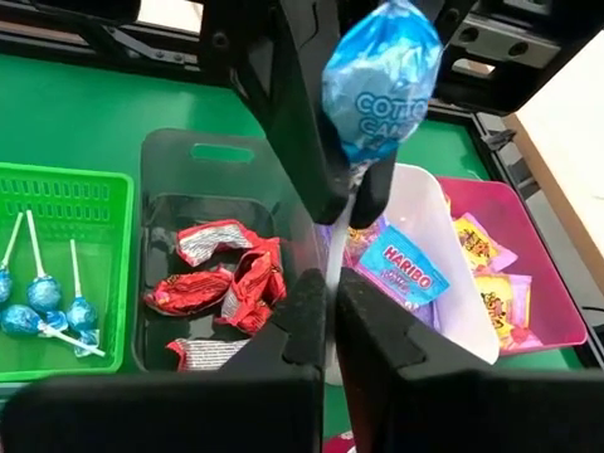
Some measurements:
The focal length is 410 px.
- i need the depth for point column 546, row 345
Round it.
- 38 cm.
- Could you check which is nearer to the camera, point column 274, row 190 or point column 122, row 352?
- Point column 122, row 352.
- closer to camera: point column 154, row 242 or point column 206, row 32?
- Point column 206, row 32.
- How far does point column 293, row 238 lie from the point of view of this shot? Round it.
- 37 cm.
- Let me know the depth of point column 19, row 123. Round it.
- 37 cm.
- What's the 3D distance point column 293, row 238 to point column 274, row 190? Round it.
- 6 cm.
